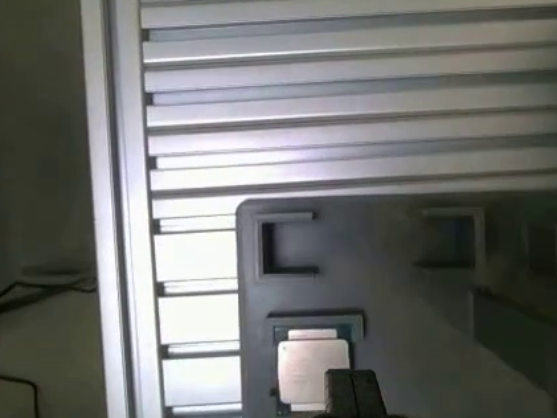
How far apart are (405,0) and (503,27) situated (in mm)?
63

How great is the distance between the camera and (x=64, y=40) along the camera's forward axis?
1.18m

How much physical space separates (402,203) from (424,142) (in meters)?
0.04

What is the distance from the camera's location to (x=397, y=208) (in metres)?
0.31

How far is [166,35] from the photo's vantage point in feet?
1.09

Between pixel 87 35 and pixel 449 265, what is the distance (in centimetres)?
26.0

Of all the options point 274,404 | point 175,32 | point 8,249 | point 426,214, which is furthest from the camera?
point 8,249

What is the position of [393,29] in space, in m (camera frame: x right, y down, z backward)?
(0.072, -0.111, -0.322)

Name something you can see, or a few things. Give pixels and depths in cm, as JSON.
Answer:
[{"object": "holder plate", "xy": [418, 340], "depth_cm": 31.1}, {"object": "cpu", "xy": [310, 369], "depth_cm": 30.0}]

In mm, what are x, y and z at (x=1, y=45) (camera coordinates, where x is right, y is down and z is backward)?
(-607, -359, -1189)

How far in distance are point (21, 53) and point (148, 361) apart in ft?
3.53

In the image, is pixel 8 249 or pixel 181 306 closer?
pixel 181 306

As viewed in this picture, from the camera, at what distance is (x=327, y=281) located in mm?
316

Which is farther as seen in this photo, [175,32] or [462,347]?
[175,32]

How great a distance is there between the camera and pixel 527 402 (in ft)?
1.01

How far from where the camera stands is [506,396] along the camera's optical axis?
30.8cm

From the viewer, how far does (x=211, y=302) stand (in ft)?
1.07

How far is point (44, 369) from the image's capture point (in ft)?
3.85
